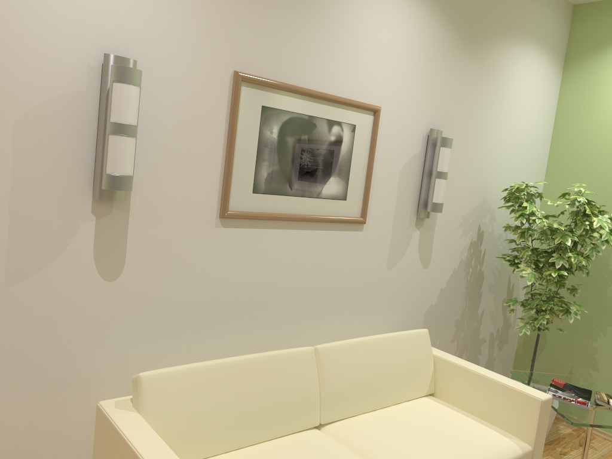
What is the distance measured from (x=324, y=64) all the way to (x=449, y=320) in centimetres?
213

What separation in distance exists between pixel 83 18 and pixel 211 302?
1360mm

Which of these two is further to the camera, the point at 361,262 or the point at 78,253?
the point at 361,262

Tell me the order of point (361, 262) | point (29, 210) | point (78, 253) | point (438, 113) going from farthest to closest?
1. point (438, 113)
2. point (361, 262)
3. point (78, 253)
4. point (29, 210)

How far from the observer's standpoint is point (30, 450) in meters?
2.18

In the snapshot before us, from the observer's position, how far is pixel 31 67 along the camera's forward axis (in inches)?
77.1

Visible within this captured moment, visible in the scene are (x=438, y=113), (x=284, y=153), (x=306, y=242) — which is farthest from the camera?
(x=438, y=113)

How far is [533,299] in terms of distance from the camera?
154 inches

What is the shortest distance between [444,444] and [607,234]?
207 centimetres

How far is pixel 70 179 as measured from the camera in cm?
211

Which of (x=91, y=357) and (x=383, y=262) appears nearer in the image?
(x=91, y=357)

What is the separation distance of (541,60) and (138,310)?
3.56 m

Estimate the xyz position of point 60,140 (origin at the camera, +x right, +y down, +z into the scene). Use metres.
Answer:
(-0.96, -0.35, 2.06)

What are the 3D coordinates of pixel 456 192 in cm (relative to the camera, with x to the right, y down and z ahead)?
(106, -26, 373)

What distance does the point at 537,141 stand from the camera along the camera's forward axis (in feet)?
14.1

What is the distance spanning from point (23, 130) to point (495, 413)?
2.68 meters

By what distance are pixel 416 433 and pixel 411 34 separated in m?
2.26

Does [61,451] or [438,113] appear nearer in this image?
[61,451]

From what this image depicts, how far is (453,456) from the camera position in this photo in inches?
97.8

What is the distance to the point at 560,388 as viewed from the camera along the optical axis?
3.23m

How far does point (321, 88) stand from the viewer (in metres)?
2.83

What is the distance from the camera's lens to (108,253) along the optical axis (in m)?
2.25

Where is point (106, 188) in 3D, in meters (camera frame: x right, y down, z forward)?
(-0.78, -0.16, 2.08)
